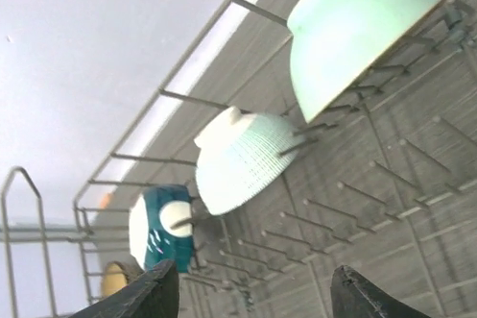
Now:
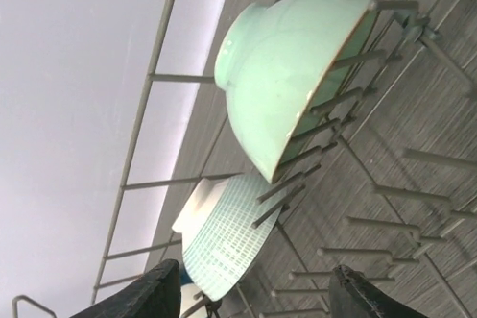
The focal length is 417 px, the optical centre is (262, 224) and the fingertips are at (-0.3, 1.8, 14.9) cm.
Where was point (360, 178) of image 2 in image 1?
[364, 148]
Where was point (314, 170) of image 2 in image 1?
[333, 127]
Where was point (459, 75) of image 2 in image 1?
out of view
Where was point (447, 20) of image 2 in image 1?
out of view
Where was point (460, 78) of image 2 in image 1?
out of view
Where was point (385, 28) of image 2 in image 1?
[434, 23]
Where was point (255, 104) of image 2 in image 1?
[321, 53]
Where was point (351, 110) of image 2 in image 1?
[383, 84]
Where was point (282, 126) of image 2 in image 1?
[342, 76]
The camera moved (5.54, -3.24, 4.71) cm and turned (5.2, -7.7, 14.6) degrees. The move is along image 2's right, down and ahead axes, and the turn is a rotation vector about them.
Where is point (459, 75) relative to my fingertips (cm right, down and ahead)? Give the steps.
In image 1: out of view, so can't triangulate
Depth by eye: about 23.7 cm
Right of the camera: about 11.3 cm
Down from the camera: about -8.6 cm
Offset = (right, down, depth) - fingertips = (11.3, -8.6, 23.7) - (-0.3, 1.8, 14.9) = (11.6, -10.4, 8.8) cm
Between the fingers? no
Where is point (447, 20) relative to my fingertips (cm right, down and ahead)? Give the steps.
In image 1: out of view, so can't triangulate
Depth by eye: about 25.9 cm
Right of the camera: about 11.6 cm
Down from the camera: about -12.8 cm
Offset = (right, down, depth) - fingertips = (11.6, -12.8, 25.9) - (-0.3, 1.8, 14.9) = (11.9, -14.6, 11.0) cm
Between the fingers? no
